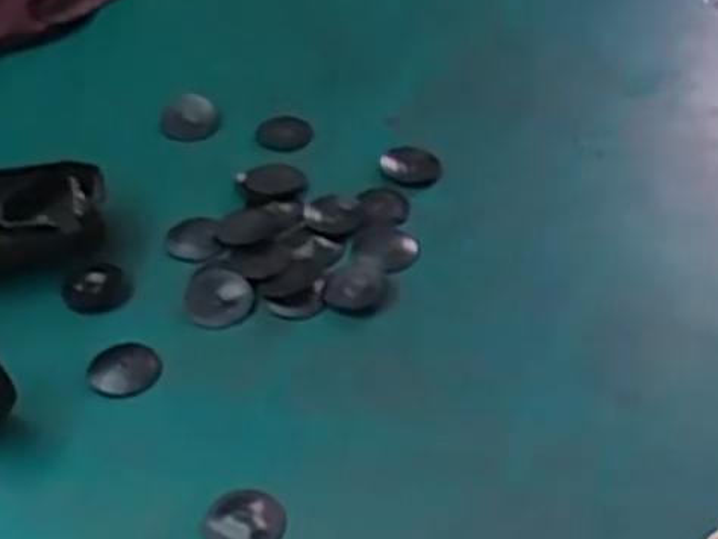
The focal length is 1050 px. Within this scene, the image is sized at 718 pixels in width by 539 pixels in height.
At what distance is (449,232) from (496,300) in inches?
1.76

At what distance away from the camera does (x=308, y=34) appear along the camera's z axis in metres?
0.649

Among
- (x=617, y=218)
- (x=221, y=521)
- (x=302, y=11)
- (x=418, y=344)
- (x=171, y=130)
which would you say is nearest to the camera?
(x=221, y=521)

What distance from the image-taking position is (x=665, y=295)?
0.451 metres

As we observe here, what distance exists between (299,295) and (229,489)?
3.93 inches

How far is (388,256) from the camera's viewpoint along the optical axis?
0.475 metres

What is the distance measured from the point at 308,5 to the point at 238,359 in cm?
30.4

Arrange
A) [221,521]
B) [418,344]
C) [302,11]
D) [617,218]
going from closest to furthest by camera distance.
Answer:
[221,521], [418,344], [617,218], [302,11]

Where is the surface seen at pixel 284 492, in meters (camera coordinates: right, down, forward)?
(-0.027, 0.082, 0.382)

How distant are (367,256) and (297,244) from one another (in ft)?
0.105

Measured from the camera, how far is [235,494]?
0.382 meters

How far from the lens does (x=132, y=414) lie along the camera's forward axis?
41.3 centimetres

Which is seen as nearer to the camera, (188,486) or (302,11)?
(188,486)

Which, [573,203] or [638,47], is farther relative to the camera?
[638,47]

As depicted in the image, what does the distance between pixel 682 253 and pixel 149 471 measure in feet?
0.822

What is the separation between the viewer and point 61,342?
0.437m

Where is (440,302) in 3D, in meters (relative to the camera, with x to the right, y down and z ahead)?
(0.035, 0.014, 0.456)

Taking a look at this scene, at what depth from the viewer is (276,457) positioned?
0.392 meters

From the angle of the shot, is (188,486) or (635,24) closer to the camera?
(188,486)

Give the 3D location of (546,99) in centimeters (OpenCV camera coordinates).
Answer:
(9.8, -8.8, 55.1)

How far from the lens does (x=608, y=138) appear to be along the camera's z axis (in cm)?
52.1

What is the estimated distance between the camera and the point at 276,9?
0.650 metres

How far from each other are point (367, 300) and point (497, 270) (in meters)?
0.064
